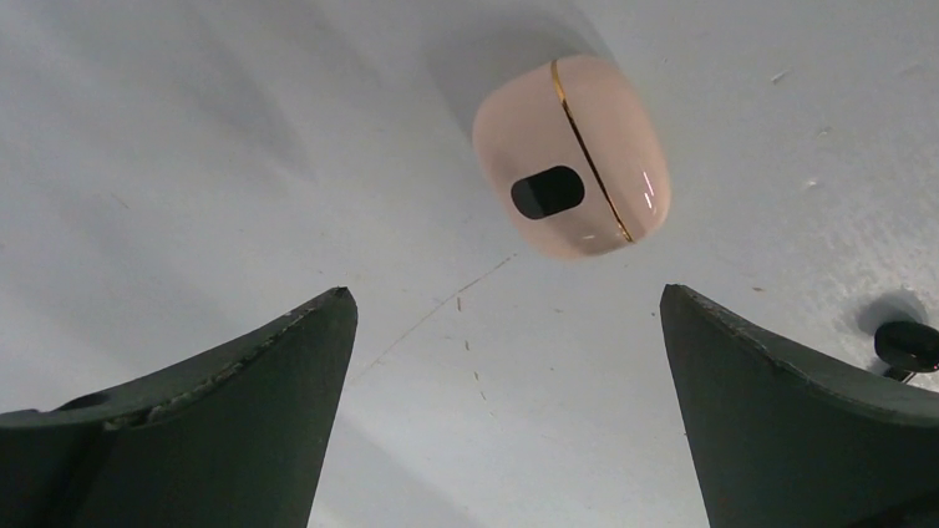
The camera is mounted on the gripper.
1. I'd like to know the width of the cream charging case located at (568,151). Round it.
4cm
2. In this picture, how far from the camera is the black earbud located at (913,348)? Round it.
16cm
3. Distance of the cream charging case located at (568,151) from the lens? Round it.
13cm
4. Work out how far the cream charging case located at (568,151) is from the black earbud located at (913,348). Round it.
12cm
